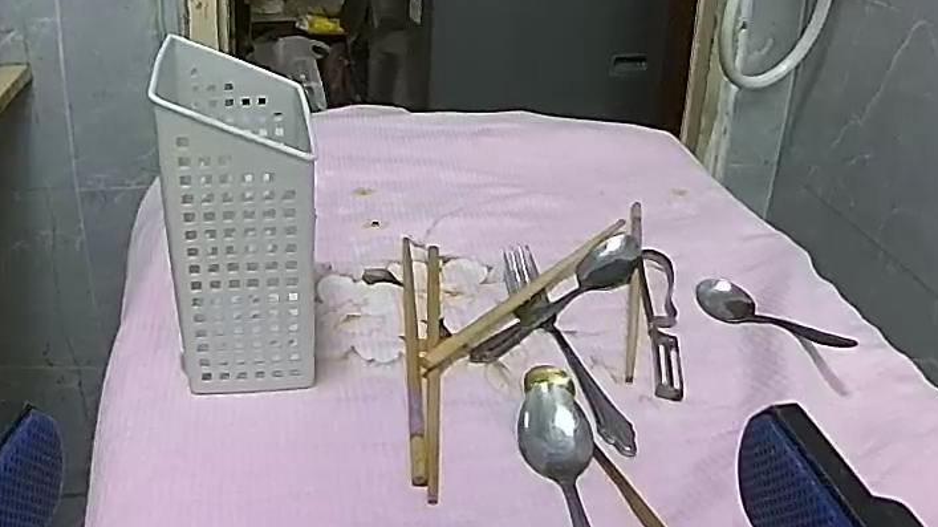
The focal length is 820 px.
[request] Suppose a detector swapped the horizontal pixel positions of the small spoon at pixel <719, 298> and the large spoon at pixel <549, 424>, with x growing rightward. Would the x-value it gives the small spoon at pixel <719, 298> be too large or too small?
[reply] Too small.
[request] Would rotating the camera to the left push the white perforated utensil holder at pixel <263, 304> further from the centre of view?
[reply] No.
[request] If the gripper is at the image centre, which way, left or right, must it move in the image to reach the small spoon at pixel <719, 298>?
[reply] Right.
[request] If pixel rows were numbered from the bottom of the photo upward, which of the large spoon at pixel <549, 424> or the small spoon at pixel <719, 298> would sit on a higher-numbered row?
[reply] The small spoon.
